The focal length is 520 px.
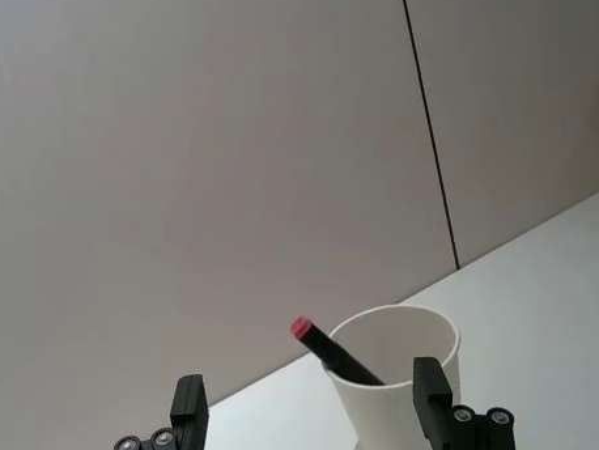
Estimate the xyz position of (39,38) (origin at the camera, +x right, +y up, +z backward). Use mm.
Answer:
(-195, 140, -376)

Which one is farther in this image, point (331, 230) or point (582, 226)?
point (582, 226)

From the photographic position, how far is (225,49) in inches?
17.42

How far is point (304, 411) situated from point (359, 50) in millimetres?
345

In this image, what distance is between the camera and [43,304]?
41.4 cm

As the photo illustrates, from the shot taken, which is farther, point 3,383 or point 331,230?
point 331,230

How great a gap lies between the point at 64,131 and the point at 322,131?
232mm

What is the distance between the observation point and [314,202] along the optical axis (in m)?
0.51

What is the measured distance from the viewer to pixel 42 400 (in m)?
0.43

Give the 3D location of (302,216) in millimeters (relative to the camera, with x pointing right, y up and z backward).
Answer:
(3, 9, -511)

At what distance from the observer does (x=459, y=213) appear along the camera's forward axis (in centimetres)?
60.3

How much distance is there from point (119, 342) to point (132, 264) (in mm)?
70

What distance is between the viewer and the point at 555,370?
429 mm

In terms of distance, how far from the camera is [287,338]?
1.735 ft

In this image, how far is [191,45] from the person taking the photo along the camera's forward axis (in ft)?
1.41

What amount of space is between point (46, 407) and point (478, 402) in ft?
1.17

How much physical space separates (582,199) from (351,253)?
0.36 meters

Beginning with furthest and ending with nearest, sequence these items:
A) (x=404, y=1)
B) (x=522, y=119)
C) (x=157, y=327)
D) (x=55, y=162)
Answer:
(x=522, y=119)
(x=404, y=1)
(x=157, y=327)
(x=55, y=162)

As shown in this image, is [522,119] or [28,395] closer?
[28,395]

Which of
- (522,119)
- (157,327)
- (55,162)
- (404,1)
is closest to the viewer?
(55,162)

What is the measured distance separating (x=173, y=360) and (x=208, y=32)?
296 millimetres

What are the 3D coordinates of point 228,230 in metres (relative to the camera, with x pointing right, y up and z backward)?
(-0.066, -0.005, -0.477)

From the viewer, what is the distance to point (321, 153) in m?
0.51
